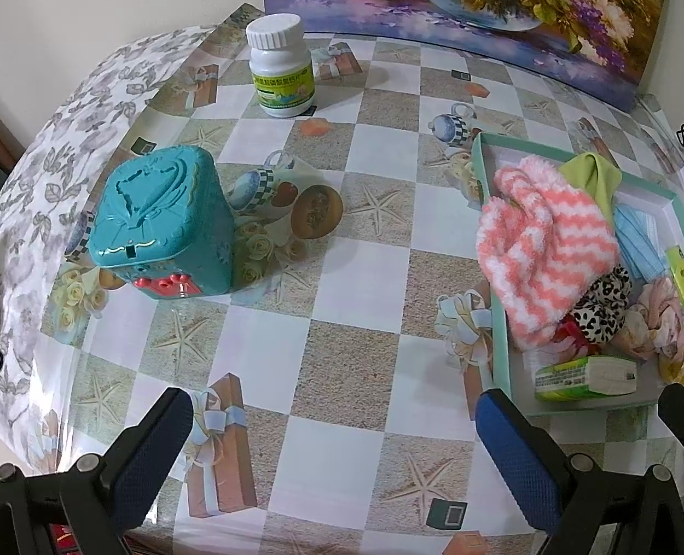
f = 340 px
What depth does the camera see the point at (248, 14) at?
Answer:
It's about 420 millimeters away.
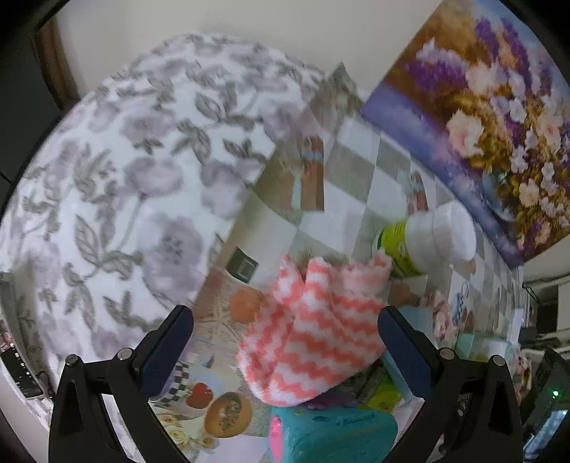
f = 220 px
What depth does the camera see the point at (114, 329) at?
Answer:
It's about 136 millimeters away.
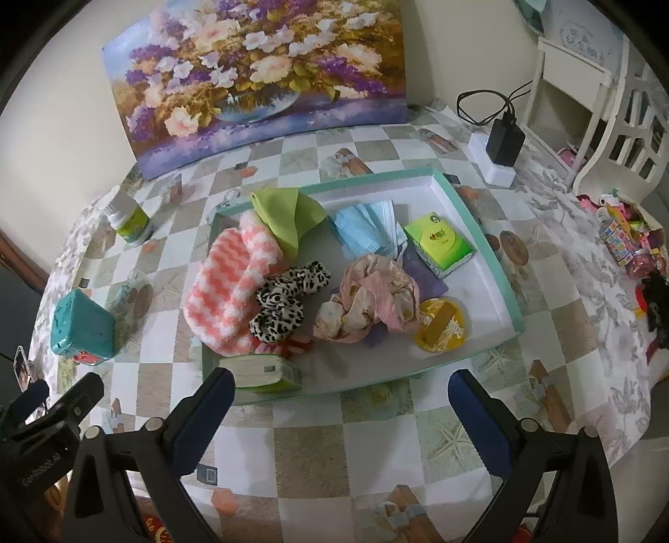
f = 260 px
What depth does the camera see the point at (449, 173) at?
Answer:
It's about 325 millimeters away.
